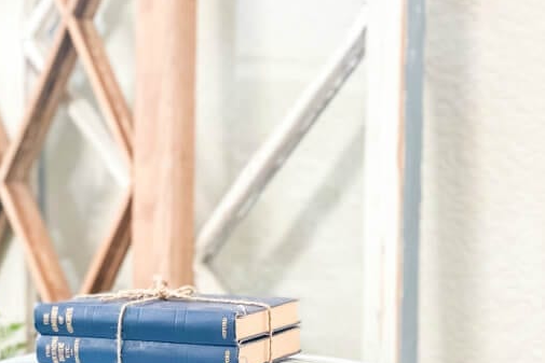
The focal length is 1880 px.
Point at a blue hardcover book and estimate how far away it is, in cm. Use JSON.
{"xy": [166, 355], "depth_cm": 147.5}
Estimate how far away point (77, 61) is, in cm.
194.7
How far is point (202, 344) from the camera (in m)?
1.460
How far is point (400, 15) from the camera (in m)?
1.732
